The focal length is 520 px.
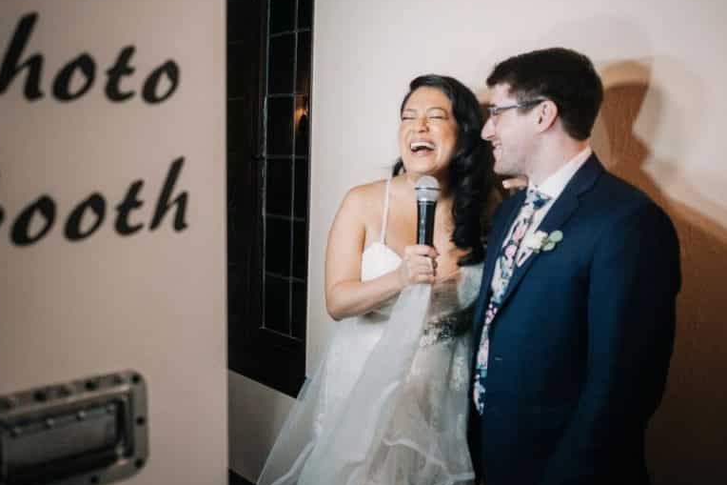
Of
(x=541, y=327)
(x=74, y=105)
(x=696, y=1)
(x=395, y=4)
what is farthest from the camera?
(x=395, y=4)

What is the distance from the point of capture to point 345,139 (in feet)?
9.54

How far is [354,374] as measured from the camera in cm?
207

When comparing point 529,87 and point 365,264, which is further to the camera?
point 365,264

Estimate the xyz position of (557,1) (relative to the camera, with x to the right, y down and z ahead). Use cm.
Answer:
(73, -92, 204)

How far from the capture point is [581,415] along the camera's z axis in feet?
4.51

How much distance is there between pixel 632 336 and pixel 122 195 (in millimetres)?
1214

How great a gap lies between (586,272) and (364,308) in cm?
82

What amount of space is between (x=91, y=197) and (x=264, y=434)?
10.2ft

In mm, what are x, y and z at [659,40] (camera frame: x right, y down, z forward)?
(987, -673, 1810)

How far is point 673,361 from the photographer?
1870 mm

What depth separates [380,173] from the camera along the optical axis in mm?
2732

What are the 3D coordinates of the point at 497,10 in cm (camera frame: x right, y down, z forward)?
(55, -96, 222)

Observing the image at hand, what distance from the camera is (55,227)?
0.67 metres

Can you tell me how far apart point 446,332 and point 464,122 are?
0.84 metres

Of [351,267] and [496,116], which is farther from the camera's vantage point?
[351,267]

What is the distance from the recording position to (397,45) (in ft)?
8.61

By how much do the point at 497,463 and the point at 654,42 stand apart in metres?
1.48

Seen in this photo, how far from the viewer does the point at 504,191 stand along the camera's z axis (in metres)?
2.34

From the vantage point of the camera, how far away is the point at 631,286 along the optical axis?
132 cm

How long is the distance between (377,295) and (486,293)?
0.39m

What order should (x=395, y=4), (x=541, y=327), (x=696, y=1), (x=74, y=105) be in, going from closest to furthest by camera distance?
1. (x=74, y=105)
2. (x=541, y=327)
3. (x=696, y=1)
4. (x=395, y=4)

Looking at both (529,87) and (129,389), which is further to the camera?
(529,87)
